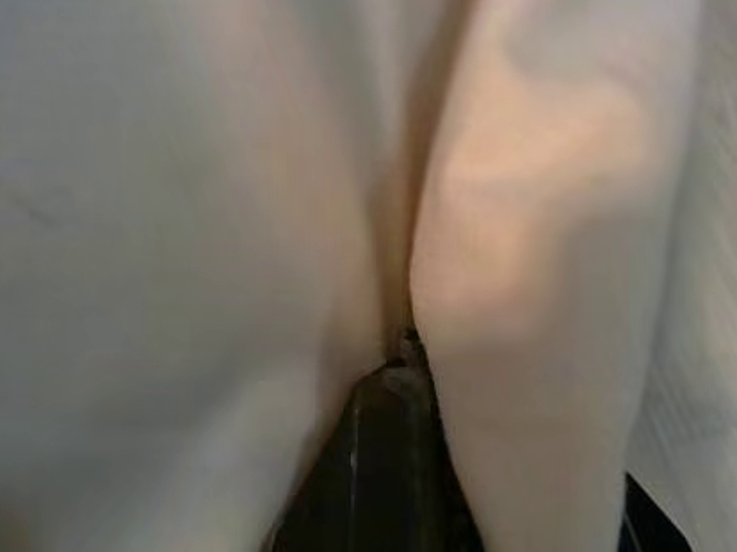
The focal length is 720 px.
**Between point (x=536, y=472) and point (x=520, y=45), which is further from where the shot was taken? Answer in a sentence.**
I'd go with point (x=520, y=45).

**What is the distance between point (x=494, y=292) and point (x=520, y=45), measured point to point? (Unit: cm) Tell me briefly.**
Estimated: 3.3 cm.

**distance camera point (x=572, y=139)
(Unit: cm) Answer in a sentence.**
I'd estimate 8.7 cm.

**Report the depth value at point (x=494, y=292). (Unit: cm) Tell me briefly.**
About 8.1 cm.

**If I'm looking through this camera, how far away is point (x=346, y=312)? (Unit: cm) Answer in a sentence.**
Its depth is about 8.7 cm.

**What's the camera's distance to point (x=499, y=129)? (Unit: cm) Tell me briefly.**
Maybe 8.9 cm.

